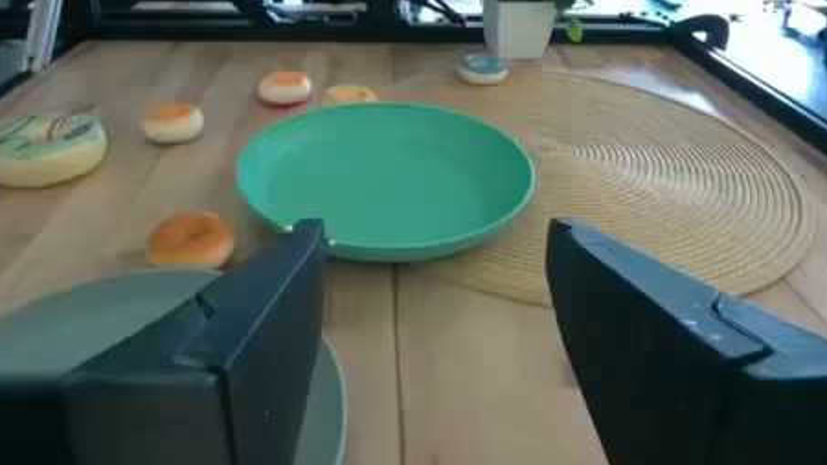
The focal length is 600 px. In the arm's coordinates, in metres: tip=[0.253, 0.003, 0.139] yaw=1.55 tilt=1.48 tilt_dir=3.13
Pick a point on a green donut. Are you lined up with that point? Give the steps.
Green donut: at (45, 147)
Spot straight below the gripper: below the picture
Gap right in the picture: about -0.259 m
Gap up in the picture: about 0.287 m
Picture right, in the arm's axes = (cos(yaw), sin(yaw)) = (cos(1.55), sin(1.55)) = (0.021, 1.000)
Picture up, in the arm's axes = (-sin(yaw), cos(yaw)) = (-1.000, 0.021)
Move = gap right * picture right + gap up * picture up = -0.259 * (0.021, 1.000) + 0.287 * (-1.000, 0.021) = (-0.292, -0.253) m
Goal = tip + move = (0.253, 0.003) + (-0.292, -0.253) = (-0.039, -0.250) m
Distance to move = sqrt((-0.292)^2 + (-0.253)^2) = 0.386 m
Lined up (within 0.02 m)? 0.386 >= 0.02, so no
